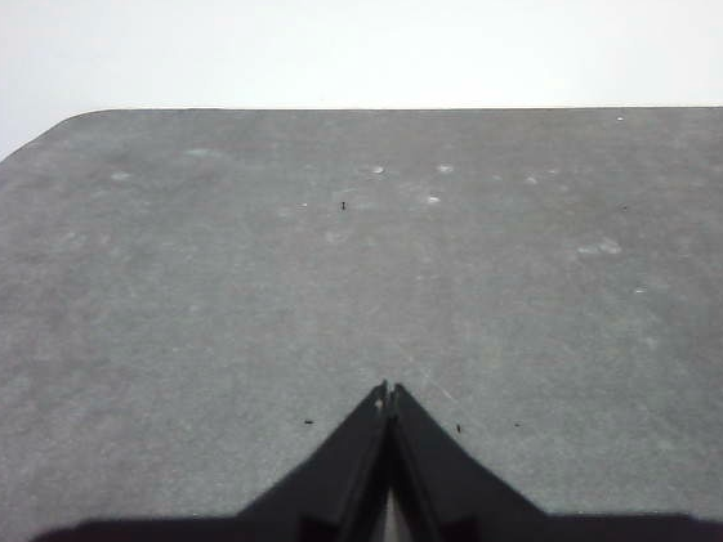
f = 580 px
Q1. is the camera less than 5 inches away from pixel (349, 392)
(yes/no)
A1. No

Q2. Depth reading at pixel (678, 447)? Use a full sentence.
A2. Pixel (678, 447) has a depth from the camera of 10.3 inches.

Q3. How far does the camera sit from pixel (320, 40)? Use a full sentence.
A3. In this image, the depth of pixel (320, 40) is roughly 27.3 inches.

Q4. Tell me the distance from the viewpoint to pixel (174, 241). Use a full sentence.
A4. Pixel (174, 241) is at a depth of 17.6 inches.

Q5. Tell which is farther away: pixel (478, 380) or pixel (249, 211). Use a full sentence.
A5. Seen from the camera, of pixel (478, 380) and pixel (249, 211) the further one is pixel (249, 211).

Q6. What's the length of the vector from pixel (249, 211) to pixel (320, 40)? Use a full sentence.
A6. Measured point to point, pixel (249, 211) and pixel (320, 40) are 12.0 inches apart.

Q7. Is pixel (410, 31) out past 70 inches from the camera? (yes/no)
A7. No

